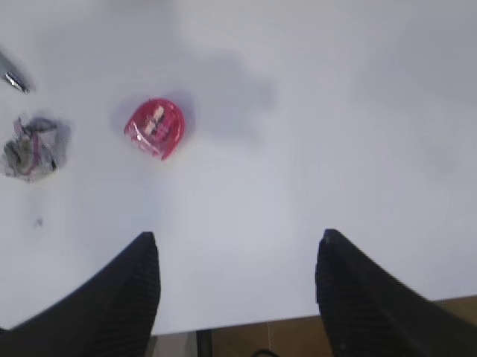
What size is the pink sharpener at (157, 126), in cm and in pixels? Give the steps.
Actual size ≈ 4.1 cm
Endpoints: (141, 148), (175, 103)
Size in the image = √((175 − 141)² + (148 − 103)²) = 56 px
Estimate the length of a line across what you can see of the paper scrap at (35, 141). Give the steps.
Actual size ≈ 4.8 cm
Endpoints: (32, 182), (37, 116)
Size in the image = √((37 − 32)² + (182 − 116)²) = 66 px
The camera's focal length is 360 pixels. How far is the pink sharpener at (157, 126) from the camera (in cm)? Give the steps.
Distance from the camera = focal length × actual size ÷ size in the image = 360 × 4.1 ÷ 56 = 26.4 cm
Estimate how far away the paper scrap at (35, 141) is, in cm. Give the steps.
Distance from the camera = focal length × actual size ÷ size in the image = 360 × 4.8 ÷ 66 = 26.2 cm
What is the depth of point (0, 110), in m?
0.268
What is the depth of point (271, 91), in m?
0.281
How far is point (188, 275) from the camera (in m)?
0.290
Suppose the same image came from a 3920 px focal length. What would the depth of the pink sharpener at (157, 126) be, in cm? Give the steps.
Distance from the camera = focal length × actual size ÷ size in the image = 3920 × 4.1 ÷ 56 = 287.0 cm
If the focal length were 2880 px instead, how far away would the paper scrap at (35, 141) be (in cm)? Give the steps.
Distance from the camera = focal length × actual size ÷ size in the image = 2880 × 4.8 ÷ 66 = 209.5 cm
